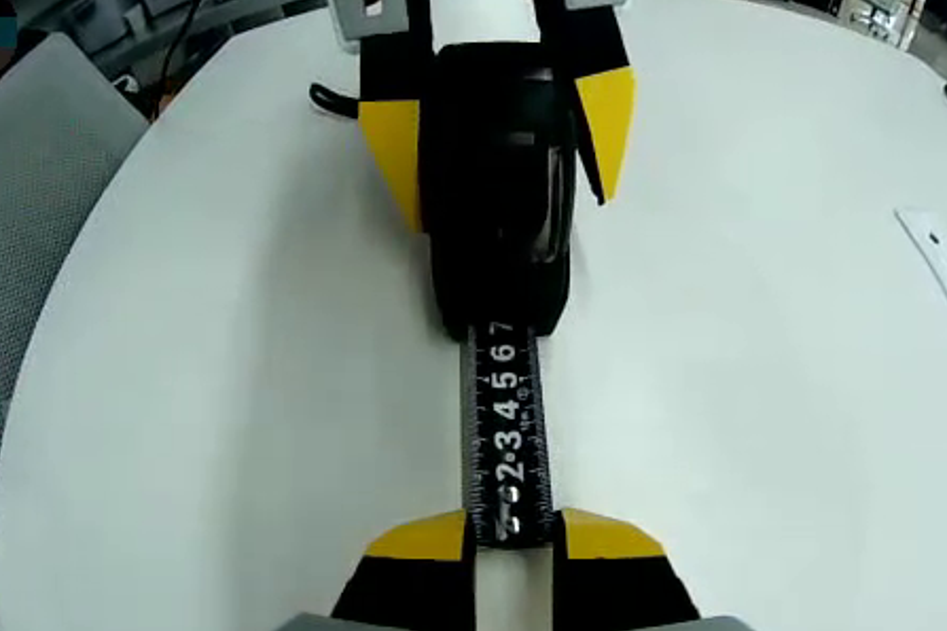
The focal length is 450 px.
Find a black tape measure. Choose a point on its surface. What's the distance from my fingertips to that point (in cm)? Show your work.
Where the fingertips would meet: at (531, 507), depth ≈ 12.5 cm
Black tape measure: at (503, 399), depth ≈ 13.1 cm
Ahead = object depth − fingertip depth = 13.1 − 12.5 = 0.6 cm
Right of the fingertips ≈ -0.9 cm
Down from the fingertips ≈ -3.3 cm
Distance = √(ahead² + right² + down²) = √(0.6² + (-0.9)² + (-3.3)²) = 3.5 cm
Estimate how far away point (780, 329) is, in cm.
16.3
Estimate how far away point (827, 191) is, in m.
0.218
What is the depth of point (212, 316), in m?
0.168
